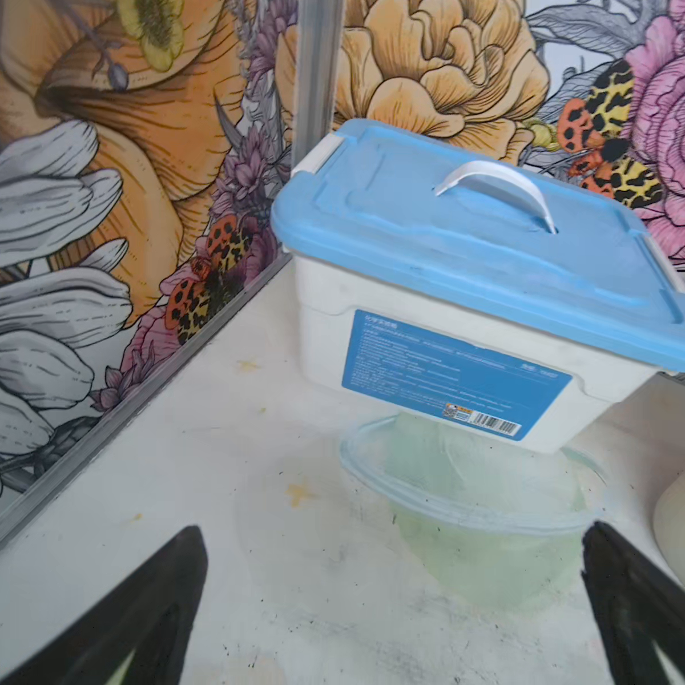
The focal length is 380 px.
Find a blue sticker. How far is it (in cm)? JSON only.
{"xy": [482, 389], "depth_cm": 32.8}
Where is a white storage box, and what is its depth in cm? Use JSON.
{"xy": [498, 303], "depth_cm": 24.7}
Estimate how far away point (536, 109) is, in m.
0.432
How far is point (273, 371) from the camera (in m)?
0.379
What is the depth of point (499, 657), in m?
0.264
